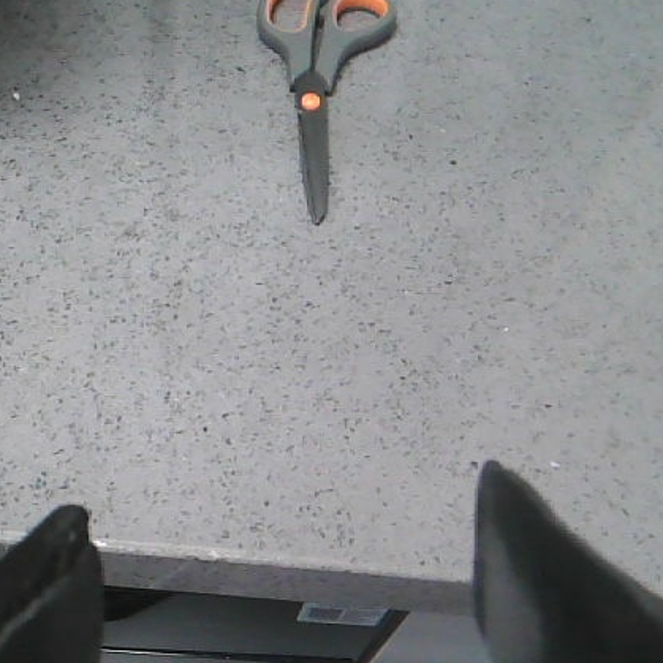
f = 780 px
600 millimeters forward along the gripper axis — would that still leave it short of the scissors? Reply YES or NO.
NO
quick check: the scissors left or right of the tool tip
Right
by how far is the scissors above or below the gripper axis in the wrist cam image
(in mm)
71 millimeters up
